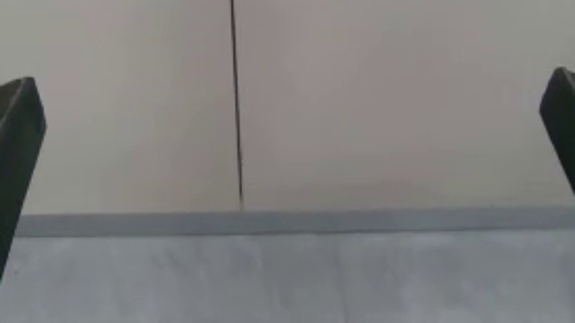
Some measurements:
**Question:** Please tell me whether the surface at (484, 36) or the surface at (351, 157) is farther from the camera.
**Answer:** surface at (351, 157)

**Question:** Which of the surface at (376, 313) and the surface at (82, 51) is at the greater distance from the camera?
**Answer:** surface at (376, 313)

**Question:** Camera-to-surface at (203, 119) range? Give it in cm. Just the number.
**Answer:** 69.2

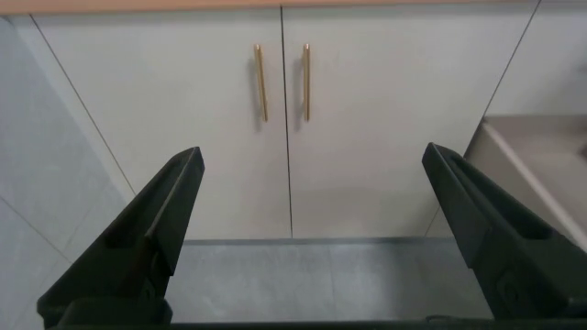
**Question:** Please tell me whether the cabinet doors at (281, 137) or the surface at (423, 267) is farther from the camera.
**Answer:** surface at (423, 267)

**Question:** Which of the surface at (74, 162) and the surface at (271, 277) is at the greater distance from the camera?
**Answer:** surface at (271, 277)

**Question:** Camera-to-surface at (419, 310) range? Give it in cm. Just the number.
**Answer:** 85.0

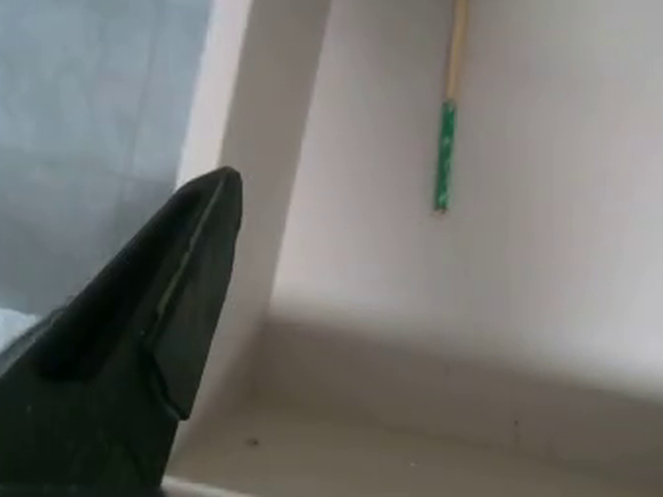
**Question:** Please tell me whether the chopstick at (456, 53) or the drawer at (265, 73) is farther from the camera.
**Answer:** chopstick

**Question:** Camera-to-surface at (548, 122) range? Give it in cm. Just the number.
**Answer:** 42.0

